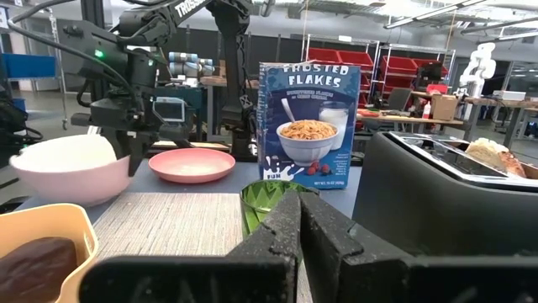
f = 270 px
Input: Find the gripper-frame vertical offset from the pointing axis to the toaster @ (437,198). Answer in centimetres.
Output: down by 4.9
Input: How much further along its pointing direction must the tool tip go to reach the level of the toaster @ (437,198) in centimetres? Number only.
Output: 8.6
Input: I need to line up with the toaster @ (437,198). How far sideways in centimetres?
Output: right by 11.7
